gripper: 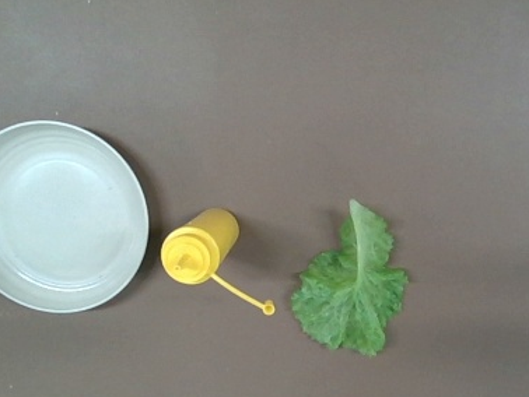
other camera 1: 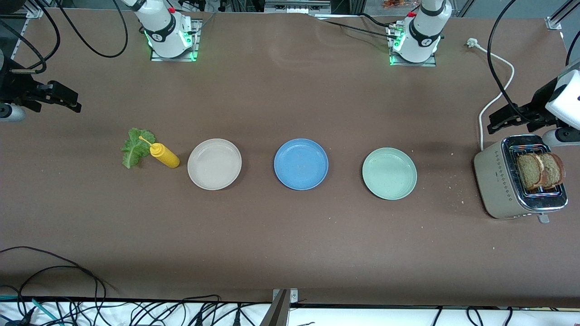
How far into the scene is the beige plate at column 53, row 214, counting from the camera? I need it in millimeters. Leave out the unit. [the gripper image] 568
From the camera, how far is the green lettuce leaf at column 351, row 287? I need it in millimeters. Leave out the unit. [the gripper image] 565
